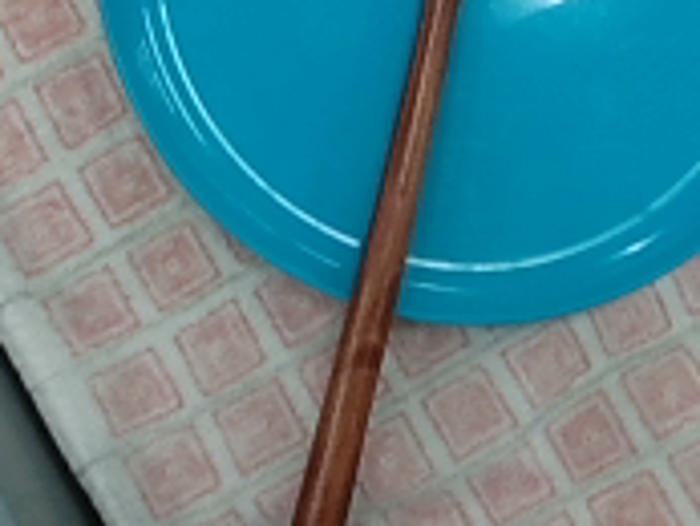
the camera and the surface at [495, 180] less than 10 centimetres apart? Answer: nope
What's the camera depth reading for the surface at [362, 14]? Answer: approx. 28.9 centimetres
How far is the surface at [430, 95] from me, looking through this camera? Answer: approx. 28.0 centimetres
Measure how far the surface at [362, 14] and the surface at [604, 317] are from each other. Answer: approx. 9.3 centimetres
